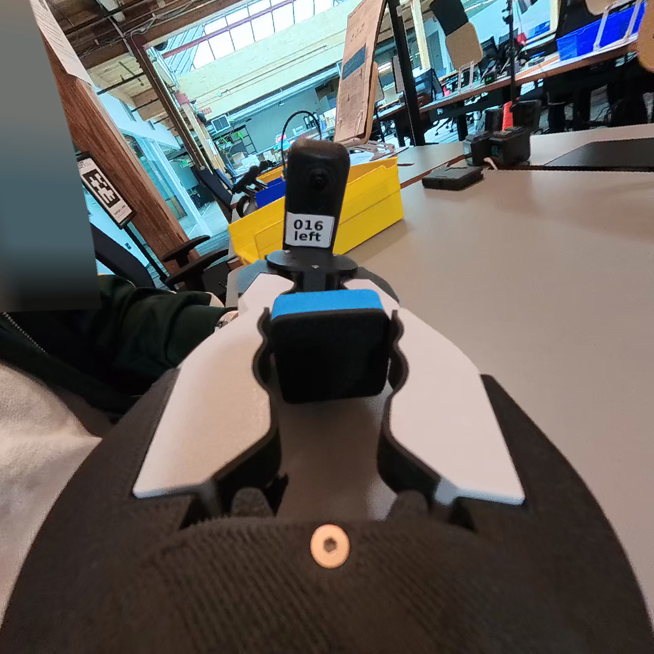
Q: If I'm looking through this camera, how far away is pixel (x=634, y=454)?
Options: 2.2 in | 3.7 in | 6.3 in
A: 6.3 in
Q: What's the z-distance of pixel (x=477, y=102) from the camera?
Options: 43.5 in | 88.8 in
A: 88.8 in
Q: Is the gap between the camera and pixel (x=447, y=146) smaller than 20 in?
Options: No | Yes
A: No
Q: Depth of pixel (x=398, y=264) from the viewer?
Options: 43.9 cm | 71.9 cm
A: 43.9 cm
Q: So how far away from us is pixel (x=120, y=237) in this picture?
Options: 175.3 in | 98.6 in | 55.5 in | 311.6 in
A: 175.3 in
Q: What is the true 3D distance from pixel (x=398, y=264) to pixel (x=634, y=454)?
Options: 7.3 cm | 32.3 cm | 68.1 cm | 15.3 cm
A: 32.3 cm
